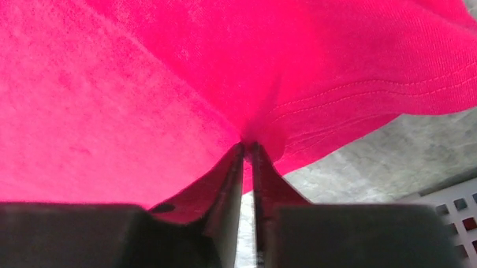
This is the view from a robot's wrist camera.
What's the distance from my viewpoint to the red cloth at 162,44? Estimated at 12.9 centimetres.
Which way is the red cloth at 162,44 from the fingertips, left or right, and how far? 3.5 centimetres to the left, roughly.
